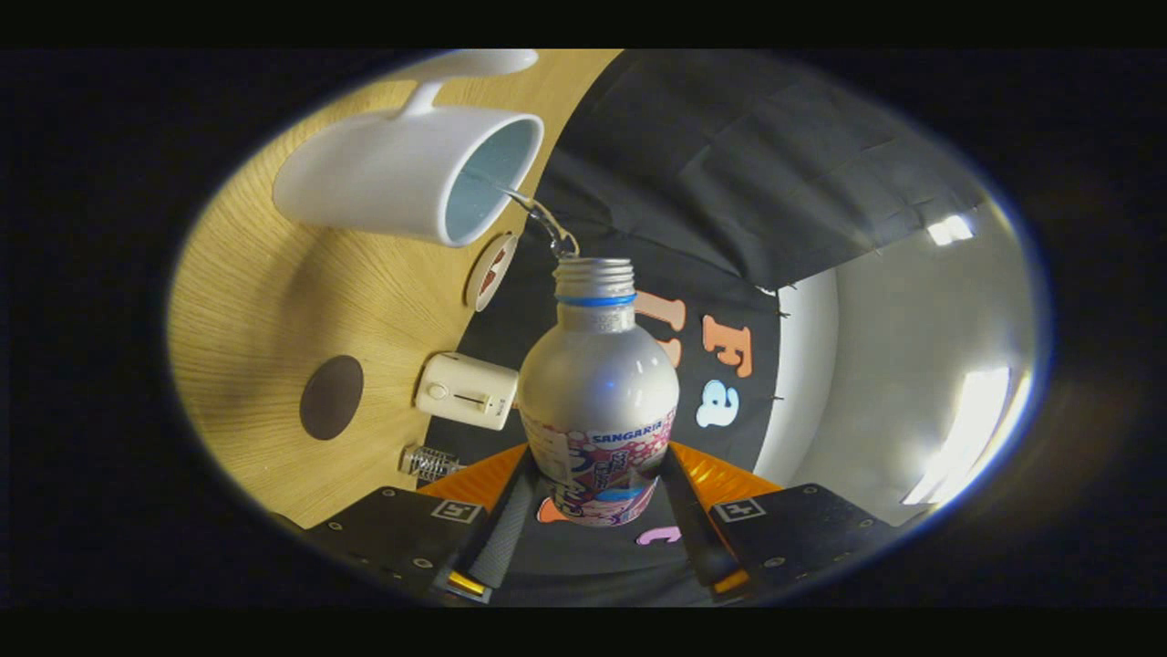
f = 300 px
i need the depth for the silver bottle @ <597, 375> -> approximately 9.7 centimetres
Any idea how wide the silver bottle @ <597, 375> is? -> approximately 6.0 centimetres
